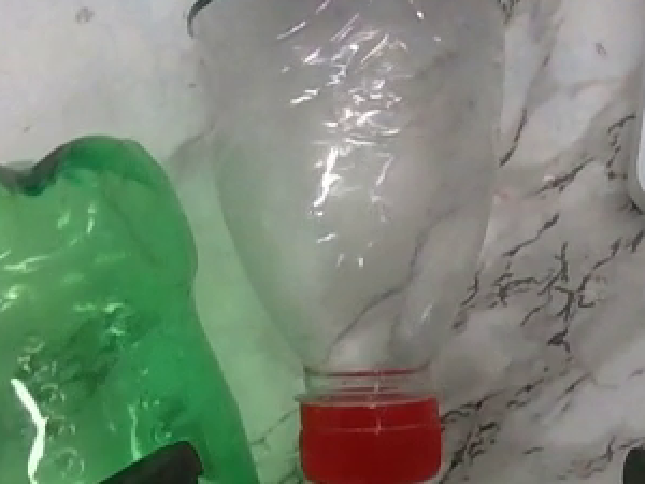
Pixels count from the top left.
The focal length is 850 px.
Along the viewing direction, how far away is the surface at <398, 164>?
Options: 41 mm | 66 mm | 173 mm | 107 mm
173 mm
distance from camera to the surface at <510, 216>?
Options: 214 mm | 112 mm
214 mm
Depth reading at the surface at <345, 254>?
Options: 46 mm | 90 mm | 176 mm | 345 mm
176 mm
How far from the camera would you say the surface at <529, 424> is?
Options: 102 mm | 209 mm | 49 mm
209 mm
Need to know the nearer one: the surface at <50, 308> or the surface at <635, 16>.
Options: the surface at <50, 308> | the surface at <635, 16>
the surface at <50, 308>
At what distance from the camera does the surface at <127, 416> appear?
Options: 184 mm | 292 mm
184 mm
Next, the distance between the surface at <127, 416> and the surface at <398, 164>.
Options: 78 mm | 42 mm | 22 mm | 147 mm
78 mm
